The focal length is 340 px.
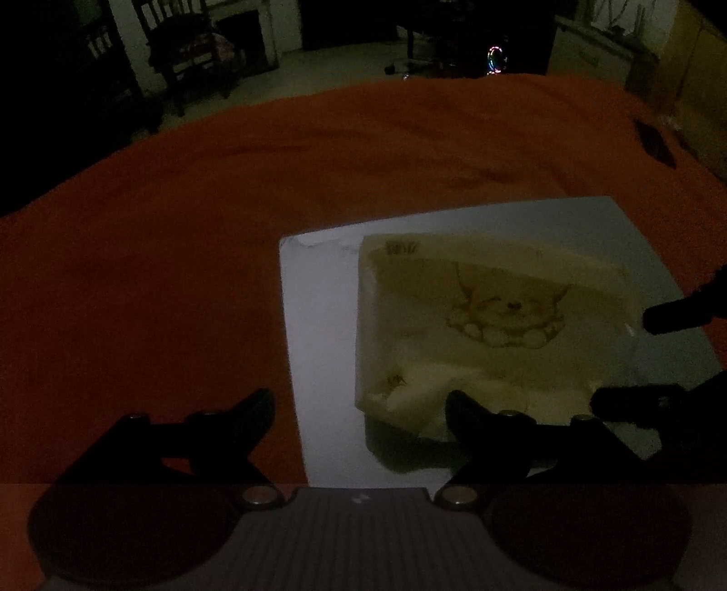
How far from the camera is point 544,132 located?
0.437 m

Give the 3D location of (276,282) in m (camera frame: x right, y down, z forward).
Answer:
(-0.075, -0.032, 0.301)

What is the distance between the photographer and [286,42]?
2144 mm

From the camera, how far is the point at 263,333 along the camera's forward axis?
274mm

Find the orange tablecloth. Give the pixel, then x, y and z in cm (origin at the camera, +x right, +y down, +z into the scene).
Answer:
(182, 227), at (-20.9, -10.6, 35.3)

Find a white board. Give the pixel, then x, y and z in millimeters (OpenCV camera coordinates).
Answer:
(318, 318), at (-29, 0, 237)

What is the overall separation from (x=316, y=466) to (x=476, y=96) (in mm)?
630

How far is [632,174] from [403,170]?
395 millimetres

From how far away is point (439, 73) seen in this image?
1.517m

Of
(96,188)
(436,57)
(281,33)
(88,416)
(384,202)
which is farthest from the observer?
(281,33)

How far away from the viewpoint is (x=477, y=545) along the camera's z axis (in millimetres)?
44

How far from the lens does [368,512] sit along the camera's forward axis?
2.18 inches

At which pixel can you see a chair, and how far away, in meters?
[191,50], 1.476 meters

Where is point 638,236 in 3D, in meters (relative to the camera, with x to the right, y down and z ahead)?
(0.295, -0.087, 0.264)

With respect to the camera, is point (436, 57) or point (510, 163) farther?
point (436, 57)

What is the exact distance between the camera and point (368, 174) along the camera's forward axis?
14.89 inches

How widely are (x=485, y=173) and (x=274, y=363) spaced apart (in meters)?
0.329

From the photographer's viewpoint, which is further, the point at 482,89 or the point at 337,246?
the point at 482,89

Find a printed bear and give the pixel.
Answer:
(495, 328)

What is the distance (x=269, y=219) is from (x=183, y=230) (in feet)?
0.355

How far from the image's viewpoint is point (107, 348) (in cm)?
27.4
